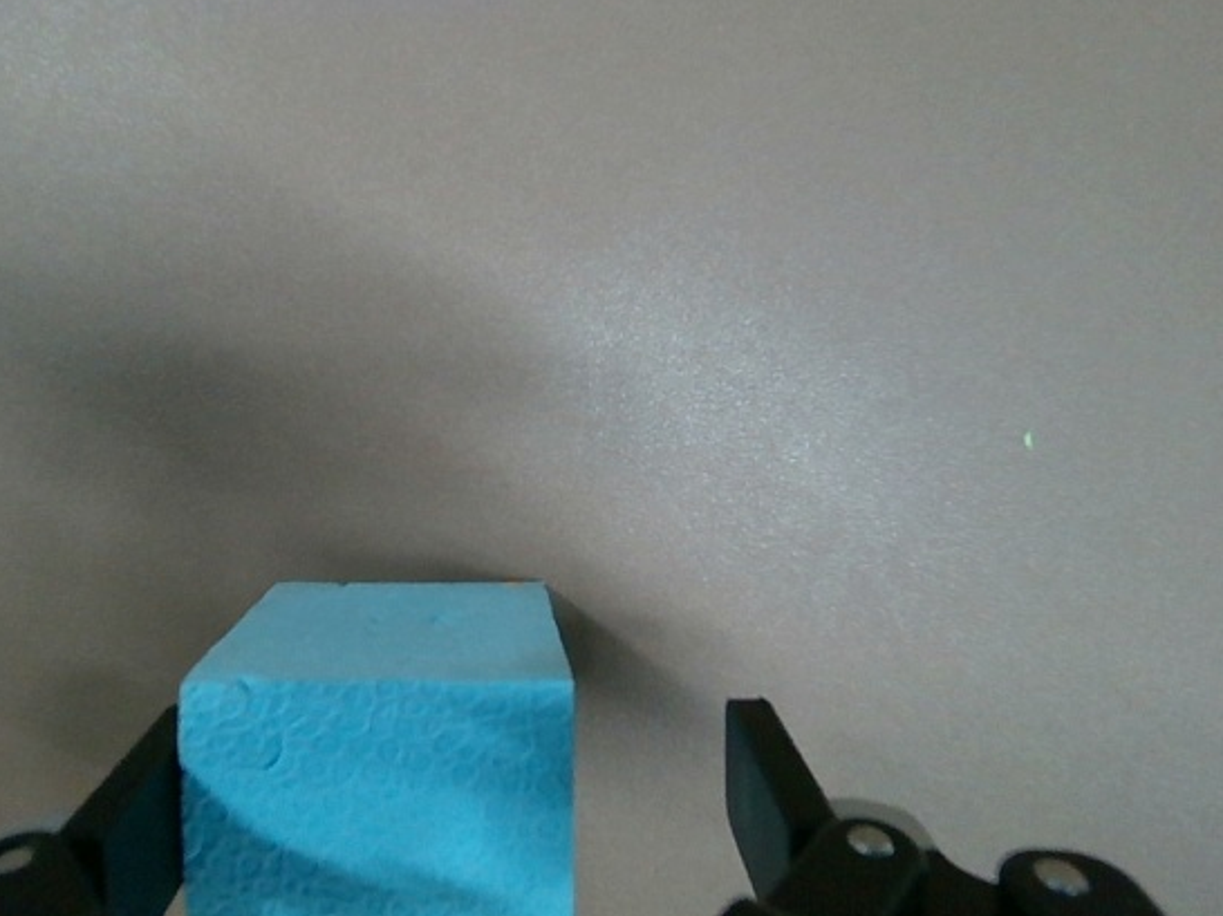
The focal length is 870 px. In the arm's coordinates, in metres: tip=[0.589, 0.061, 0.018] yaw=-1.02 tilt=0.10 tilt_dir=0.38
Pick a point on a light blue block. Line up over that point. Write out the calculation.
Light blue block: pixel (377, 731)
Spot straight below the gripper: (472, 713)
Offset right in the picture ~ -0.012 m
Offset up in the picture ~ 0.012 m (measured parallel to the ground, though from here the point appears below the landing spot)
Picture right, in the arm's axes = (cos(yaw), sin(yaw)) = (cos(-1.02), sin(-1.02)) = (0.523, -0.852)
Picture up, in the arm's axes = (-sin(yaw), cos(yaw)) = (0.852, 0.523)
Move = offset right * picture right + offset up * picture up = -0.012 * (0.523, -0.852) + 0.012 * (0.852, 0.523) = (0.004, 0.017) m
Goal = tip + move = (0.589, 0.061) + (0.004, 0.017) = (0.593, 0.078) m
Length of the move = sqrt(0.004**2 + 0.017**2) = 0.017 m
Lined up before moving (within 0.02 m)? 0.017 < 0.02, so yes
